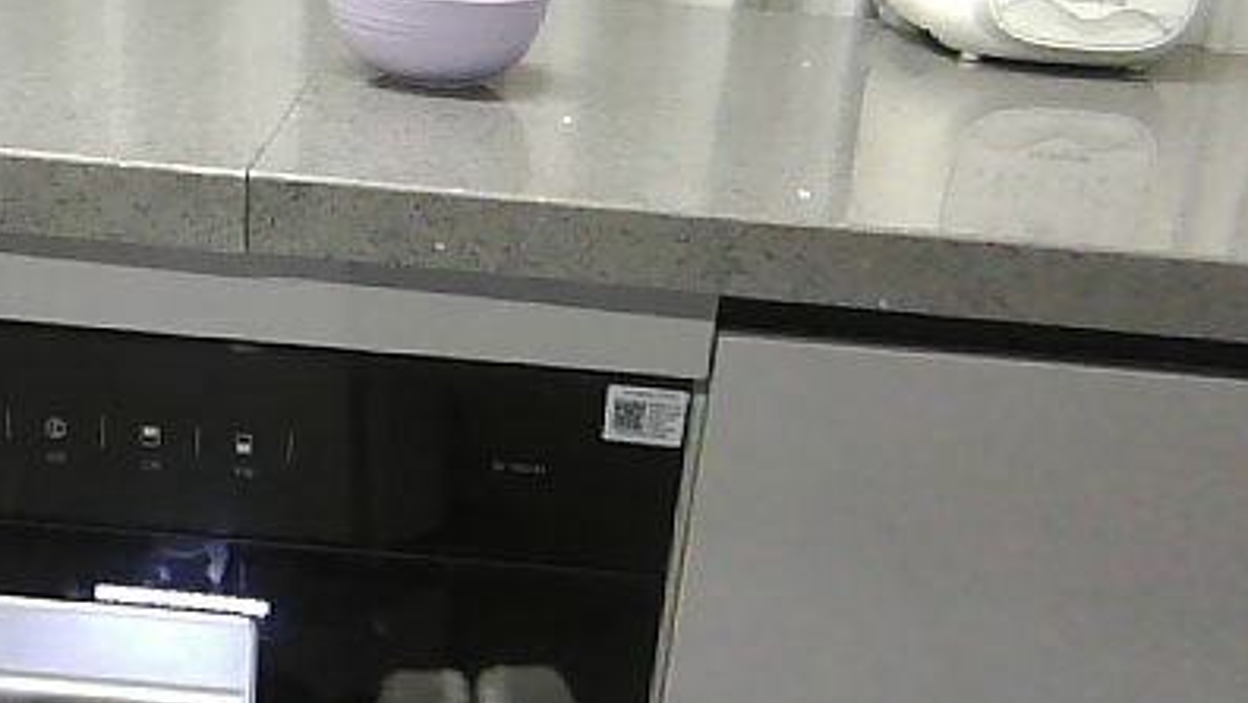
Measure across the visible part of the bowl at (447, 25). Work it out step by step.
Physical size ~ 11.6 cm
Edges: (336, 21), (538, 29)
Apparent size = sqrt((538 - 336)**2 + (29 - 21)**2) = 202 px
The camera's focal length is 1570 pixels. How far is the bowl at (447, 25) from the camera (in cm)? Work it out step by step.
Distance from the camera = focal length * physical size / apparent size = 1570 * 11.6 / 202 = 90.2 cm
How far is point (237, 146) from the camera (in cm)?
76.7
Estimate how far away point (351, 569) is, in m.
0.822
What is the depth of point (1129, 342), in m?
0.753
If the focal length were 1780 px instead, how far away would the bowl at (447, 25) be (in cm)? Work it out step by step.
Distance from the camera = focal length * physical size / apparent size = 1780 * 11.6 / 202 = 102.2 cm
